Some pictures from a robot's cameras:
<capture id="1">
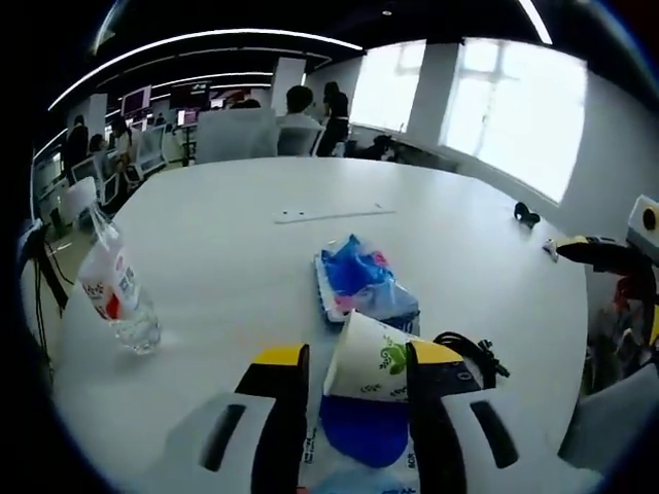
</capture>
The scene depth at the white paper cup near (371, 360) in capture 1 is thirteen centimetres.
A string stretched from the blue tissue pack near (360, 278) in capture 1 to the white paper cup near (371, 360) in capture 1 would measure eleven centimetres.
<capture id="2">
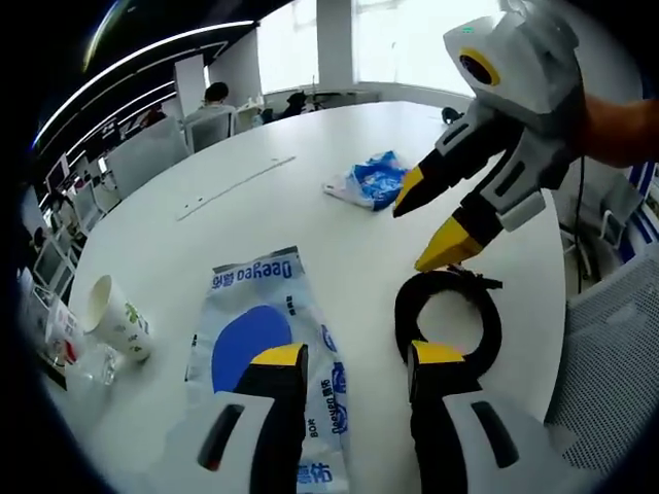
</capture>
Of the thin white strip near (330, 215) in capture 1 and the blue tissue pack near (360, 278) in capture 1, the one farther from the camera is the thin white strip.
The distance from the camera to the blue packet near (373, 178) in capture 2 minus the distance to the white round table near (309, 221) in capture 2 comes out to five centimetres.
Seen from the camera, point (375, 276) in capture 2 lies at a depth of twenty-one centimetres.
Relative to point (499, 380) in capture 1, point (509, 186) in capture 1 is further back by one hundred fifty-eight centimetres.
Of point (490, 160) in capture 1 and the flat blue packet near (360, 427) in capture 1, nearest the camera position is the flat blue packet near (360, 427) in capture 1.
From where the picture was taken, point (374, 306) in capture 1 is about twenty-one centimetres away.
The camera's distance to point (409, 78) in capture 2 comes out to one hundred seventy-three centimetres.
